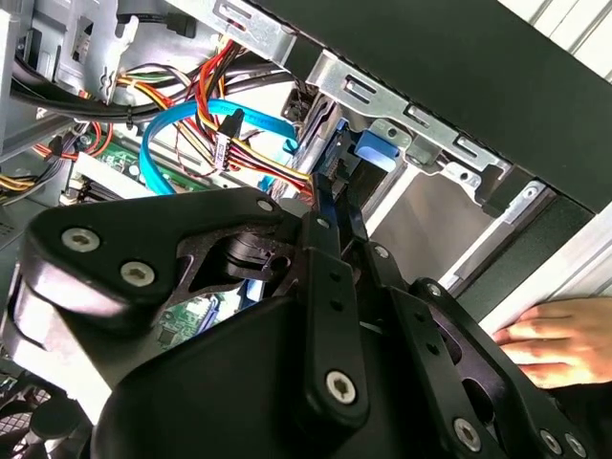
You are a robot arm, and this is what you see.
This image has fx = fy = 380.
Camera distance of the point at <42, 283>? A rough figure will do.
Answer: 7 centimeters
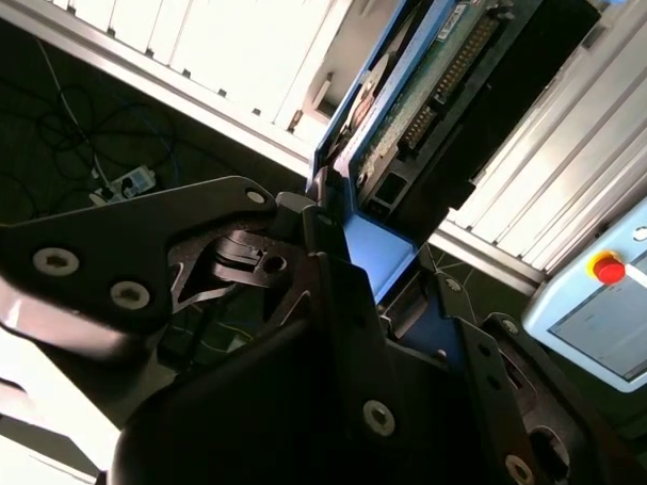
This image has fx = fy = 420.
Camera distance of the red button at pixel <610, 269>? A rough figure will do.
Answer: 46 centimeters
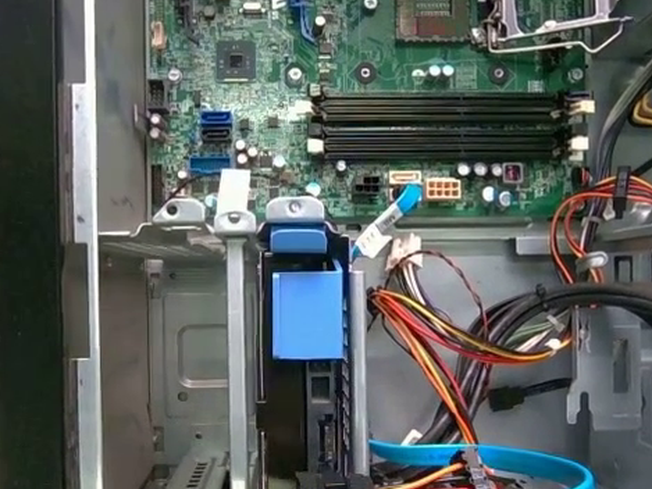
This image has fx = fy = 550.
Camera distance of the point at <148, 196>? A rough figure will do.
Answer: 30 centimeters
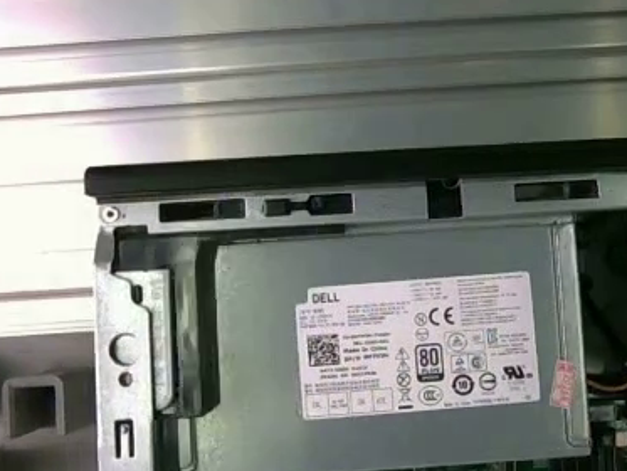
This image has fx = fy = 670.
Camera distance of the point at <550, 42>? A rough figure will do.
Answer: 38 centimeters
